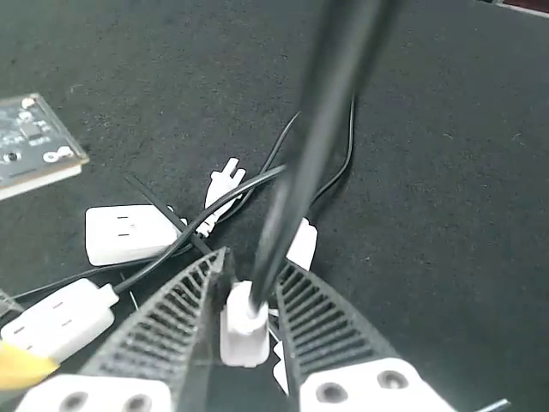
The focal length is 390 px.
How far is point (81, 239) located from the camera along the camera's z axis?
24.2cm

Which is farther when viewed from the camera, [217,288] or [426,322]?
[426,322]

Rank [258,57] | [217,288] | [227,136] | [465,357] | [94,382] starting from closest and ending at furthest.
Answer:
[94,382] → [217,288] → [465,357] → [227,136] → [258,57]

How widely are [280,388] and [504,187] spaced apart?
7.36 inches

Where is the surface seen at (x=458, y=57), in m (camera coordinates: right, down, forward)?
(0.149, -0.113, 0.310)

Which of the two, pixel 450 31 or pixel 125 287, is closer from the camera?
pixel 125 287

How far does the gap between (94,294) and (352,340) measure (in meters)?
0.167

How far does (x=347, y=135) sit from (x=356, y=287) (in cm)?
10.9

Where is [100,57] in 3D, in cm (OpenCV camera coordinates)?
(-13.8, -11.7, 31.9)

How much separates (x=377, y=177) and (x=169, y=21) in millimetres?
226

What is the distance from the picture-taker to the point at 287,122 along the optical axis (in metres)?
0.283

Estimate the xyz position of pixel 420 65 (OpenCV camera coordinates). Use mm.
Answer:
(118, -106, 306)

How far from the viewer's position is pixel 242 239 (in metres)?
0.239

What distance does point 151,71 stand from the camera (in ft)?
1.017

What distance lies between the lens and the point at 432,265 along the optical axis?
22.9 centimetres

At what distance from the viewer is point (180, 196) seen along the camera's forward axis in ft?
0.837

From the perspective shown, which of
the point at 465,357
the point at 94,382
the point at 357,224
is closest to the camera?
the point at 94,382

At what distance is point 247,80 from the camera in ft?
0.994

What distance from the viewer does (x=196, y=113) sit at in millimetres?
288

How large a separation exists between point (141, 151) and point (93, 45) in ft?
0.402

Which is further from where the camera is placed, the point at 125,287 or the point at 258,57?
the point at 258,57

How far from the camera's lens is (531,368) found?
0.202 meters

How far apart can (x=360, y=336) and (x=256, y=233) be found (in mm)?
158
